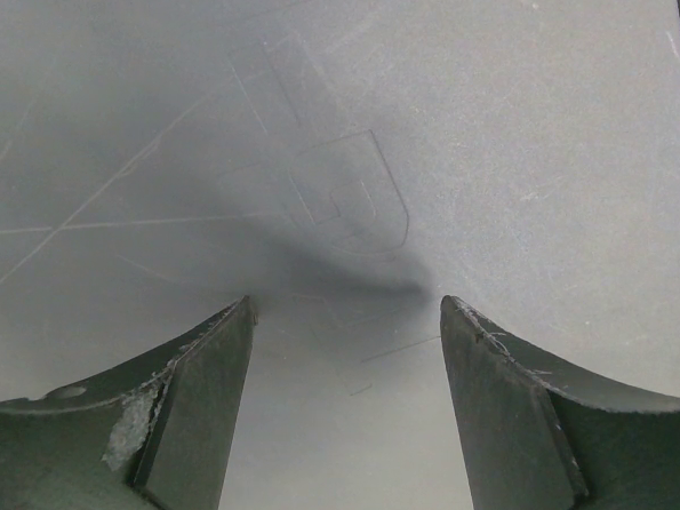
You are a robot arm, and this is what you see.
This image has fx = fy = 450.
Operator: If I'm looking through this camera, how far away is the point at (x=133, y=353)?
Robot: 158 mm.
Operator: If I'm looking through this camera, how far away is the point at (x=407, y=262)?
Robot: 157 mm.
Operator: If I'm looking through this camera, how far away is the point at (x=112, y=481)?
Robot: 63 mm.
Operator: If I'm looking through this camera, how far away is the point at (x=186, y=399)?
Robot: 91 mm.
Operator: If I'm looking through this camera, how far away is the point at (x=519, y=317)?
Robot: 170 mm.
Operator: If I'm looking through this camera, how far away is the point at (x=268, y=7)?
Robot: 126 mm.
